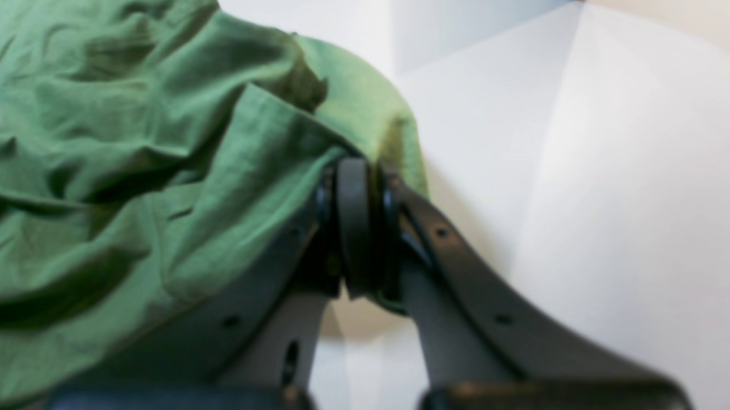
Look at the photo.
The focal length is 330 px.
what depth is the point at <393, 262> at
9.7 cm

Is it the point at <649, 93> or the point at <259, 309> that's closer to the camera?
the point at <259, 309>

For this image, determine the depth of the point at <560, 129>.
25.3 cm

How far away does the point at <543, 371> sit from the point where this was shot?
4.6 cm

How far off is the point at <726, 219> from the point at <543, 371>?
32.9 cm

does the point at <726, 219> sit further than 20 cm away from the lens
yes

What's the camera depth reading for the point at <559, 20>?
28.5 cm

How far is it from the point at <393, 262> over to the point at <259, 309>?
4.6 cm

